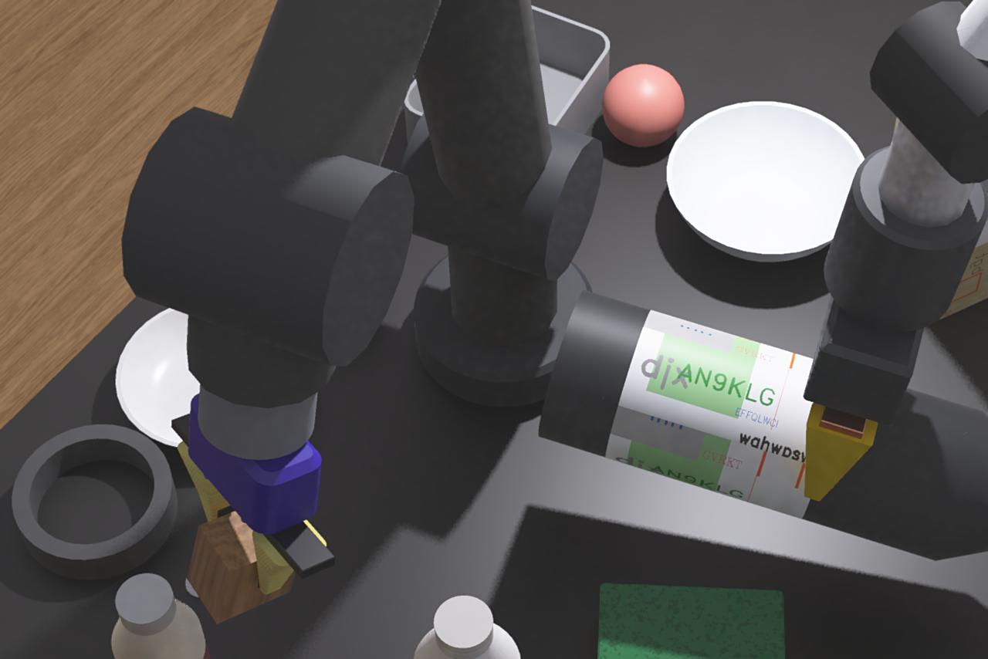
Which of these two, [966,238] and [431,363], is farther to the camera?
[431,363]

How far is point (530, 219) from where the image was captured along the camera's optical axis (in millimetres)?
1185

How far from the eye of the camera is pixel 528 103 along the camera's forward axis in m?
1.116

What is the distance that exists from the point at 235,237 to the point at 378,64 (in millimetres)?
101

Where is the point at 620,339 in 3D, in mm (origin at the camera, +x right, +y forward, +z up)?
(70, 1148, -6)

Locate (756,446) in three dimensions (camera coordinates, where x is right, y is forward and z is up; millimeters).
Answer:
(143, 1133, -64)

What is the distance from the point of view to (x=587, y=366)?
3.750 ft

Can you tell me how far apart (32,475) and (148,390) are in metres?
0.097

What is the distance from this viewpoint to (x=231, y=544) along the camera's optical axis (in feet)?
3.304

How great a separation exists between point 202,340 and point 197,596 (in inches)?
14.50

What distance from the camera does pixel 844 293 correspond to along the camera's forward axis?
1.025 meters

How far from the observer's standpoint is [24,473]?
127.2 cm

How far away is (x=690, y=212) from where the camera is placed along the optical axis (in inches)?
54.66

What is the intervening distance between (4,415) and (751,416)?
1446mm

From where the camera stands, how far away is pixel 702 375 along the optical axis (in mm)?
1139

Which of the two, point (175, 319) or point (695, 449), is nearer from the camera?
point (695, 449)

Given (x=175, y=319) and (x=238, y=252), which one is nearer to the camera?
(x=238, y=252)
